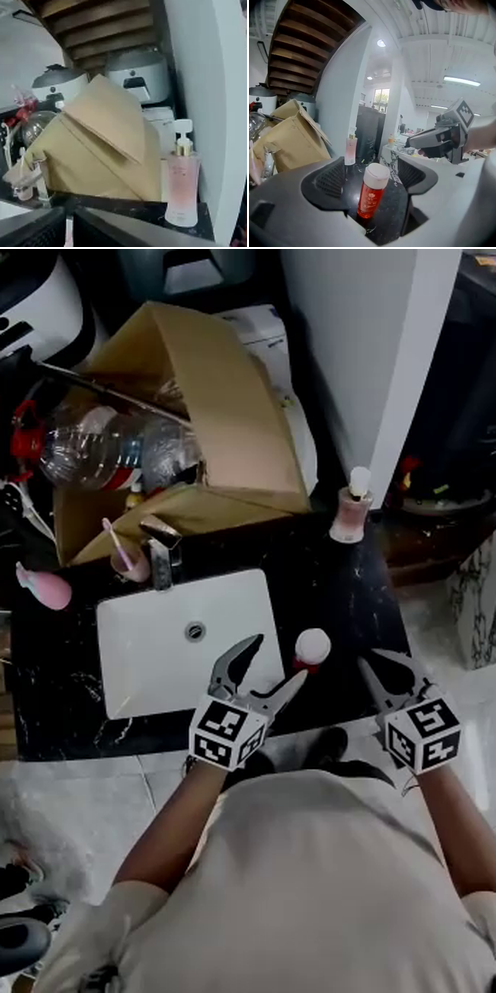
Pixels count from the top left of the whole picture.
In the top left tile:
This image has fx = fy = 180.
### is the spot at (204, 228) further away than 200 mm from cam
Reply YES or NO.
YES

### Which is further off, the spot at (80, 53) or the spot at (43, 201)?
Probably the spot at (80, 53).

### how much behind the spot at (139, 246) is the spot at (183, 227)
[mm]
It's 359 mm deeper.

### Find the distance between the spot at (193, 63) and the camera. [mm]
Looks like 1129 mm.

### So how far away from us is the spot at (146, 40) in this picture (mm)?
Looks like 2226 mm.

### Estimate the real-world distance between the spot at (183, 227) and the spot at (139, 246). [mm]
Around 438 mm.

